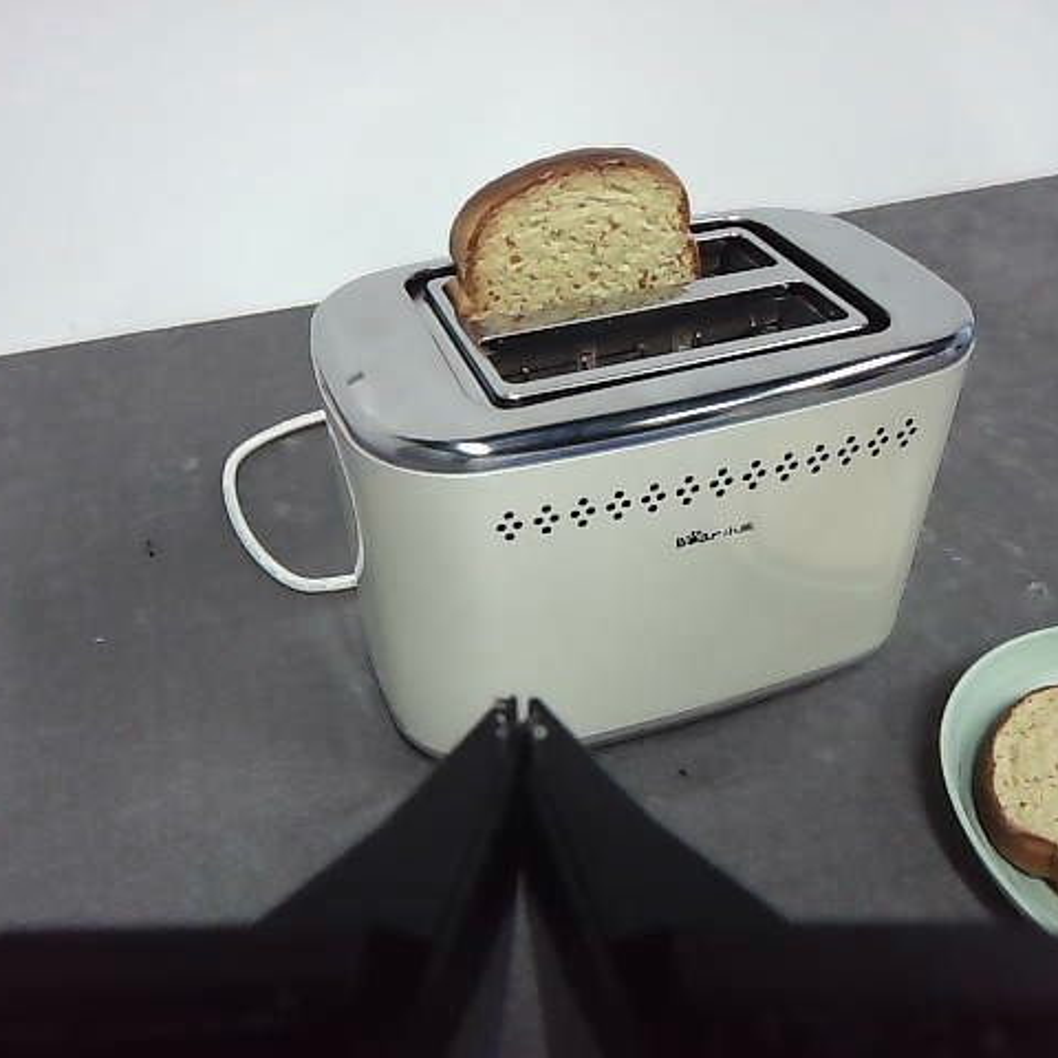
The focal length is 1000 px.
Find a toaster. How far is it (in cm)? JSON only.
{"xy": [638, 516], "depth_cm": 35.6}
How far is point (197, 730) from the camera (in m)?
0.469
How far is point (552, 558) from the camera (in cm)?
35.8
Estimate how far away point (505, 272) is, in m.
0.401
